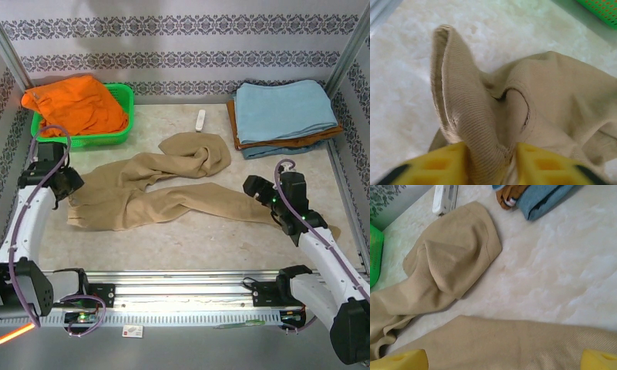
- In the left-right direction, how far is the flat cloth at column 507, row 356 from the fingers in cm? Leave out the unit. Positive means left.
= -0.5
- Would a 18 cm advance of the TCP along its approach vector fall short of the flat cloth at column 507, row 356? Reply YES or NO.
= NO
